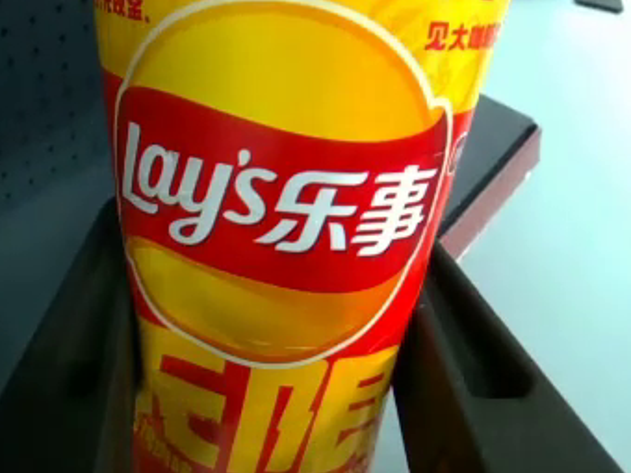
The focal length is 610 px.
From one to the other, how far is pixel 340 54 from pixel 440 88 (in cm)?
1.4

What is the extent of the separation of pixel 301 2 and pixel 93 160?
1.717 feet

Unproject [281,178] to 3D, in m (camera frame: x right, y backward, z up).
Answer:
(-0.005, -0.078, 0.007)

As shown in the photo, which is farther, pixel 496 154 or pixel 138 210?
pixel 496 154

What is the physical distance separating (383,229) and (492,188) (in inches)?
22.74

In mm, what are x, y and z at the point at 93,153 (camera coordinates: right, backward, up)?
(-207, -545, 79)

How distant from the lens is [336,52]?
0.231ft

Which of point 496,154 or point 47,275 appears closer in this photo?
point 47,275

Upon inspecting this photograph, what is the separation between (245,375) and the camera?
93 mm

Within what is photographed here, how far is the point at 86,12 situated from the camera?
457mm

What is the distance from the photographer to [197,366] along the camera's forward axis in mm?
93

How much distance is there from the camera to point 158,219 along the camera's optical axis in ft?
0.28

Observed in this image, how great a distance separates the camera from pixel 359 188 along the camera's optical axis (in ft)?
0.26

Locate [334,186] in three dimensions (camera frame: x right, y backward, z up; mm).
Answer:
(2, -78, 6)

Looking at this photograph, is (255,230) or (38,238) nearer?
(255,230)

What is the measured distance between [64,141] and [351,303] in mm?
481

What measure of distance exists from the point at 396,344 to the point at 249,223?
0.117 ft

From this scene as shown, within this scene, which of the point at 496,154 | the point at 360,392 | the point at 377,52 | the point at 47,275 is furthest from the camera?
the point at 496,154

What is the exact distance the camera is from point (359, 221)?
0.08 m

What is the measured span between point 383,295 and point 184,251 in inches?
1.16

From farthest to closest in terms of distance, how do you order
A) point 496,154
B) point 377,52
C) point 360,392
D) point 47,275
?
point 496,154 → point 47,275 → point 360,392 → point 377,52

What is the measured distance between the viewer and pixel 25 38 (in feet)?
1.37

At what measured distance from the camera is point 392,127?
77 millimetres
